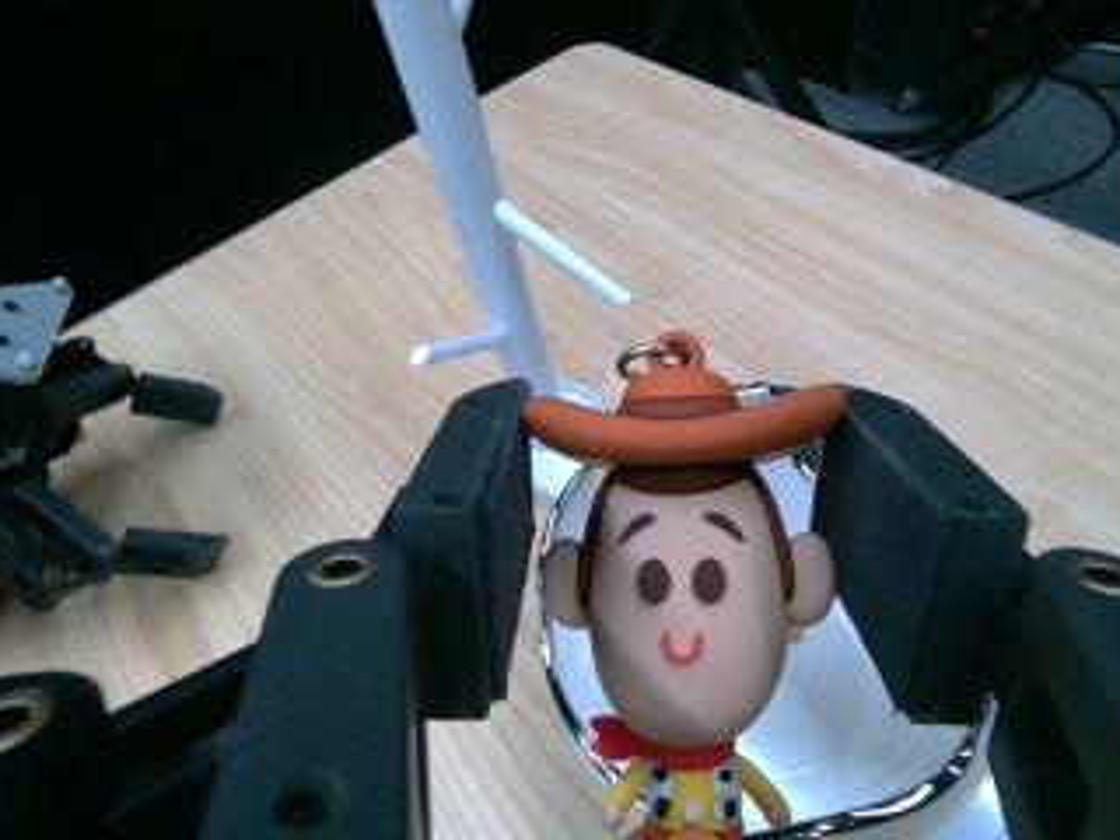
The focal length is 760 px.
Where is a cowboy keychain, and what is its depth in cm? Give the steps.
Location: (684, 582)
Opposite edges: (544, 586), (831, 586)
Apparent size = 831 - 544 = 287 px
Real size ~ 3.7 cm
Depth = focal length * real size / apparent size = 760 * 3.7 / 287 = 9.8 cm
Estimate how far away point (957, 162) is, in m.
1.435
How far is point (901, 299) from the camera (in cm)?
38.4
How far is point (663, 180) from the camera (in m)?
0.478
